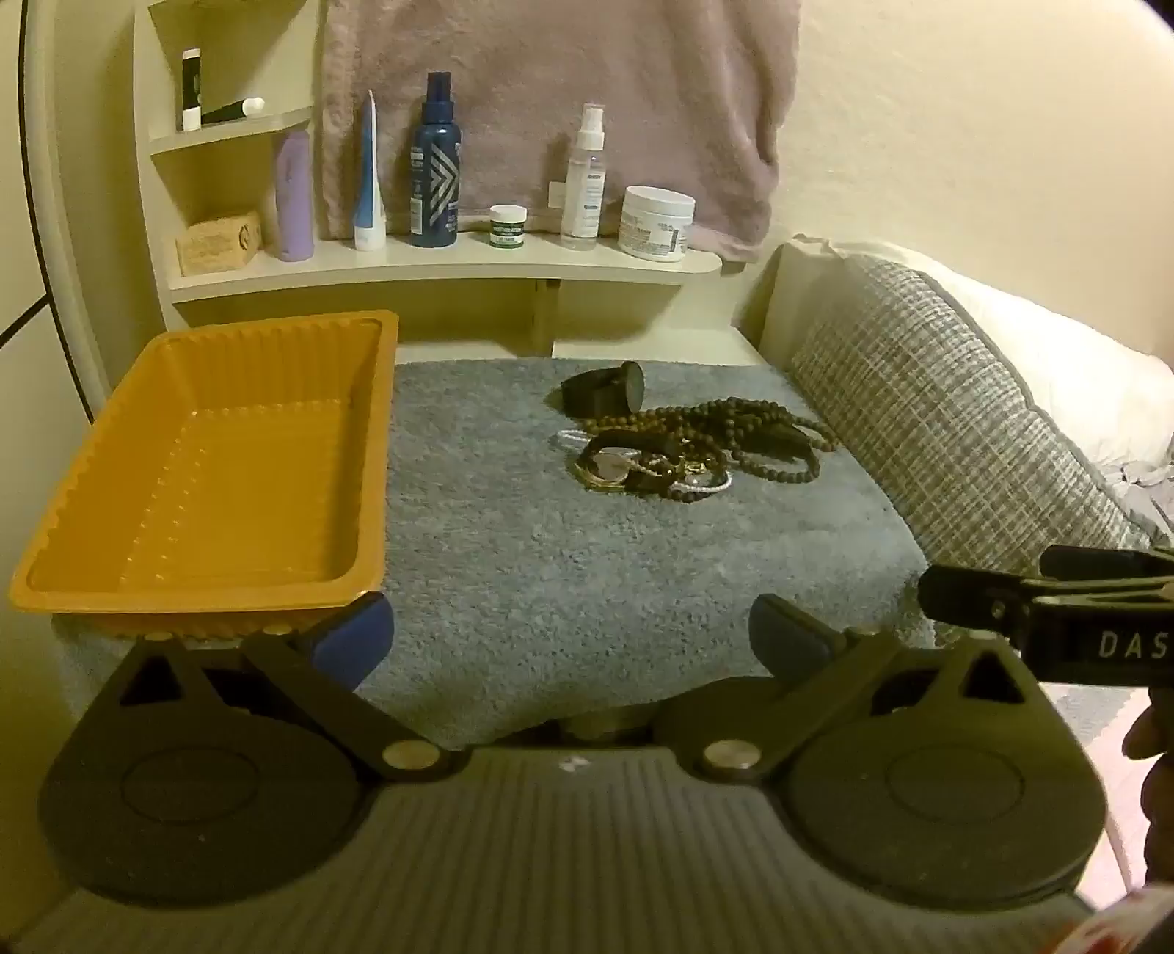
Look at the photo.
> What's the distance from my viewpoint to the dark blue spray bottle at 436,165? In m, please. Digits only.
0.378
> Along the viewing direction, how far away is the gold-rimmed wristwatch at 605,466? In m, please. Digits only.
0.375
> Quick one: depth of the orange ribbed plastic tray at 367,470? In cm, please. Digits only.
25.6
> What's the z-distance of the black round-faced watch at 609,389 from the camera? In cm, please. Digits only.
40.9
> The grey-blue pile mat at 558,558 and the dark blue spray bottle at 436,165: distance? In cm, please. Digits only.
31.6
